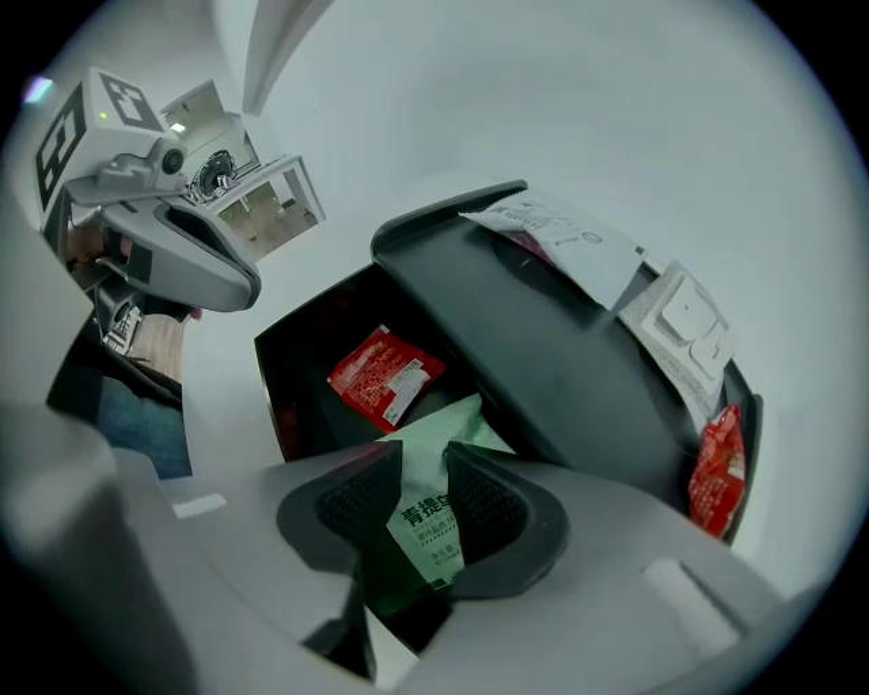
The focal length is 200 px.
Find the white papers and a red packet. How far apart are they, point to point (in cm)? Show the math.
White papers: pixel (557, 228), depth ≈ 9.7 cm
Red packet: pixel (384, 376), depth ≈ 13.1 cm
Gap in the image plane ≈ 13.4 cm
Depth gap = 13.1 - 9.7 = 3.4 cm
Straight-line distance = √(gap in the image plane² + depth gap²) = √(13.4² + 3.4²) = 13.8 cm
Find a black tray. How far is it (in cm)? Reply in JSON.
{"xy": [543, 353], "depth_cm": 7.5}
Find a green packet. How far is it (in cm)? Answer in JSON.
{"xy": [432, 523], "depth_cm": 9.4}
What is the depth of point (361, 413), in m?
0.128
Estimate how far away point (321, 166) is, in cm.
93.6
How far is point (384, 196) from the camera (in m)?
0.312
